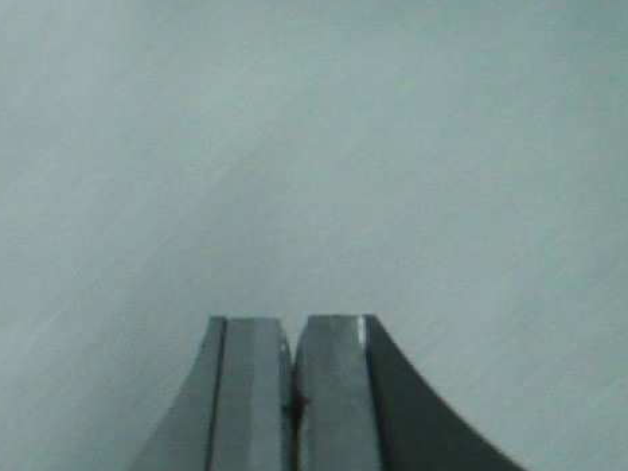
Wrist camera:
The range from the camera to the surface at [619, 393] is 33cm.
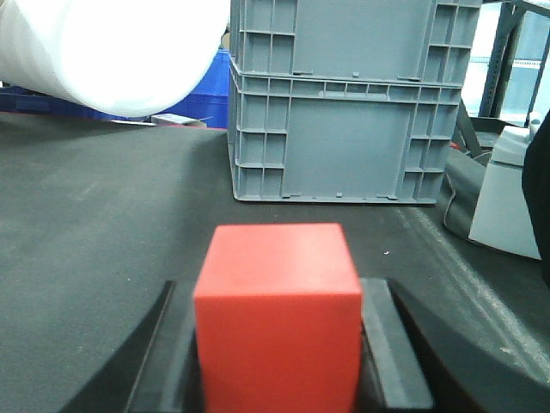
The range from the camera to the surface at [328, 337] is 9cm.
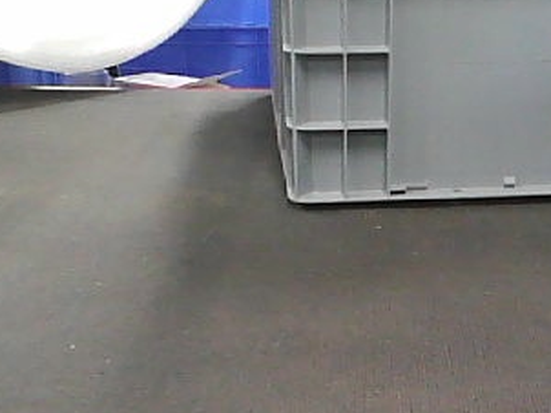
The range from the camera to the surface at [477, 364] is 51cm.
